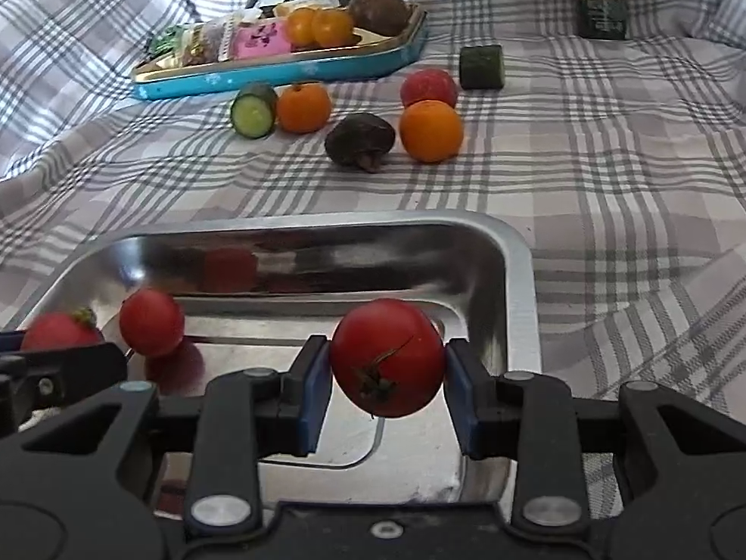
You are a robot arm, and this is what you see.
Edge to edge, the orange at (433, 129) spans 1.6 in.
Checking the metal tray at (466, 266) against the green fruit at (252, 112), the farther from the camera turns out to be the green fruit.
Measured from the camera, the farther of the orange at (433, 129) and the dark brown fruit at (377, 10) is the dark brown fruit.
